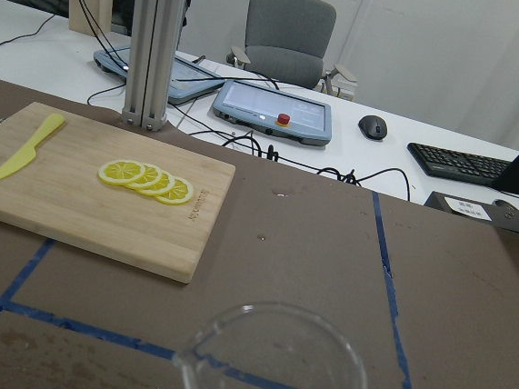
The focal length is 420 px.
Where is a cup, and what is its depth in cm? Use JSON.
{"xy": [265, 358], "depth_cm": 39.9}
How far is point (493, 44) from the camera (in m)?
2.258
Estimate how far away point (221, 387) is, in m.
0.368
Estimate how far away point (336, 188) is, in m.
0.685
